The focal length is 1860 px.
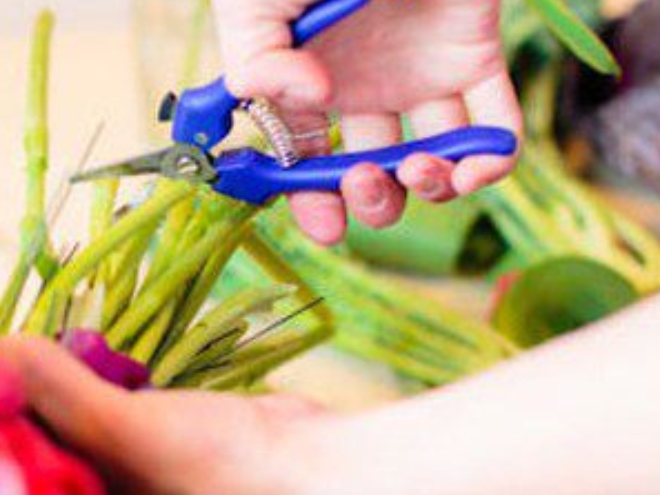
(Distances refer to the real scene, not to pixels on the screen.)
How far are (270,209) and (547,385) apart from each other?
0.96 ft

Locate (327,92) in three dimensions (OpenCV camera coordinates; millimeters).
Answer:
(-1, -58, 701)

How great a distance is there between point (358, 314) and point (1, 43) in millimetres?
510

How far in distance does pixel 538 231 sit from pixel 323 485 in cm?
56

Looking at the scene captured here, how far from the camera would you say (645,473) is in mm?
487

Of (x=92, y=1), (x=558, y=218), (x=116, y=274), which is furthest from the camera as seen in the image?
(x=92, y=1)

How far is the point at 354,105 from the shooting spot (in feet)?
2.47

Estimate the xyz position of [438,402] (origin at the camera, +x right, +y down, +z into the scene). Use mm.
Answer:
(30, 43, 514)

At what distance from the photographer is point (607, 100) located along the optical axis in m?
1.24

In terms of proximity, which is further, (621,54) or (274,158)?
(621,54)

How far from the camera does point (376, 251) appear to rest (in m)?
1.05

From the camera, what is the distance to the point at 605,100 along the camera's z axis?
1.24m

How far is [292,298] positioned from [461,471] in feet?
0.80

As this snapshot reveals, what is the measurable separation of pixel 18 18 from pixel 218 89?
2.79 ft

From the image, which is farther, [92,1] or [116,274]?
[92,1]

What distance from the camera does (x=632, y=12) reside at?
4.23ft

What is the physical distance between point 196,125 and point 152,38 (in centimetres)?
47

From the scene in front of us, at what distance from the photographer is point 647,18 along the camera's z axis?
1.26 metres

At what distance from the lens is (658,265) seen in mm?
1069

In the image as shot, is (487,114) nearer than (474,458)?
No

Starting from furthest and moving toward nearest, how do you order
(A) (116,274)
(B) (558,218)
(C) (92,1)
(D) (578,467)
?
(C) (92,1), (B) (558,218), (A) (116,274), (D) (578,467)

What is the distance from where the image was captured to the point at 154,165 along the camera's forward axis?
2.36ft

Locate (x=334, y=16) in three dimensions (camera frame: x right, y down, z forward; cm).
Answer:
(0, -8, 69)
